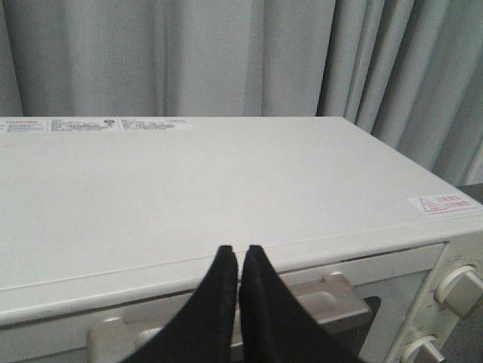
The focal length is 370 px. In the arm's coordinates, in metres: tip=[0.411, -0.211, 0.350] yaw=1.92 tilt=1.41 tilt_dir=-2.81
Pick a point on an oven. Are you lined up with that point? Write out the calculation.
Oven: at (121, 206)
Where the gripper would land if lowered straight down: (222, 356)
Error right in the picture: about -0.059 m
Error up in the picture: about 0.085 m
Picture right, in the arm's axes = (cos(yaw), sin(yaw)) = (cos(1.92), sin(1.92)) = (-0.342, 0.940)
Picture up, in the arm's axes = (-sin(yaw), cos(yaw)) = (-0.940, -0.342)
Move = error right * picture right + error up * picture up = -0.059 * (-0.342, 0.940) + 0.085 * (-0.940, -0.342) = (-0.060, -0.085) m
Goal = tip + move = (0.411, -0.211) + (-0.060, -0.085) = (0.351, -0.296) m
Length of the move = sqrt((-0.060)^2 + (-0.085)^2) = 0.104 m
Lined up (within 0.02 m)? 0.104 >= 0.02, so no
